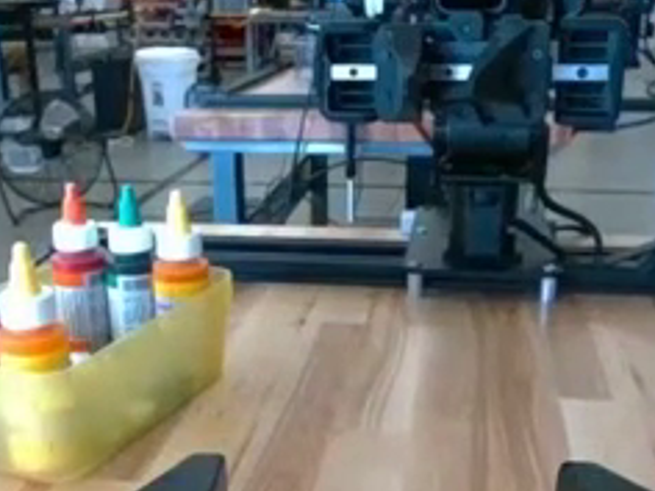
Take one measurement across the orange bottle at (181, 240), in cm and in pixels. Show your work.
True size ≈ 6.3 cm
Edges: (181, 198), (181, 300)
Size in pixels = 300 - 198 = 102 px
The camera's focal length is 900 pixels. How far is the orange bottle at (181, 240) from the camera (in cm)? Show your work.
Depth = focal length × true size / size in pixels = 900 × 6.3 / 102 = 55.6 cm
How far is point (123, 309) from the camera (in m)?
0.57
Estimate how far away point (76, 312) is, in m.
0.58
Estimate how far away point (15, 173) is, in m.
5.01
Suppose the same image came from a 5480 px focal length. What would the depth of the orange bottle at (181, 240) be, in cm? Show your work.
Depth = focal length × true size / size in pixels = 5480 × 6.3 / 102 = 338.5 cm
